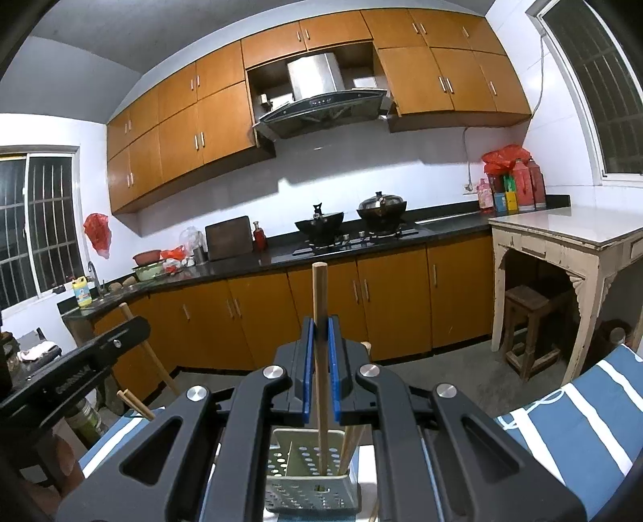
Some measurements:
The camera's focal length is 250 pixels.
- Of the point at (512,270) and the point at (205,198), which sits deeper in the scene?
1. the point at (205,198)
2. the point at (512,270)
- 1
- Range to the point at (208,278)?
1. 5.93 m
2. 1.44 m
3. 2.92 m
4. 0.71 m
- 2
- Could you work out the distance between the point at (208,278) and the point at (406,263)?
1. 1.17 m
2. 1.73 m
3. 2.56 m
4. 3.79 m
- 1
- Give me the depth of the point at (408,309).
1. 1.31 m
2. 0.13 m
3. 0.60 m
4. 0.27 m
- 1
- Estimate the distance between the camera and the point at (288,231).
1. 3.70 m
2. 7.22 m
3. 1.89 m
- 3
- Can you tell if the point at (376,149) is more than 1 m away from the camera?
1. Yes
2. No
- 1
- What distance separates the point at (406,263) from the camera?
1. 2.12 m
2. 1.26 m
- 2
- Find the real distance, not the image one, between the point at (376,149) and the point at (288,231).
1. 1.53 m
2. 0.92 m
- 2
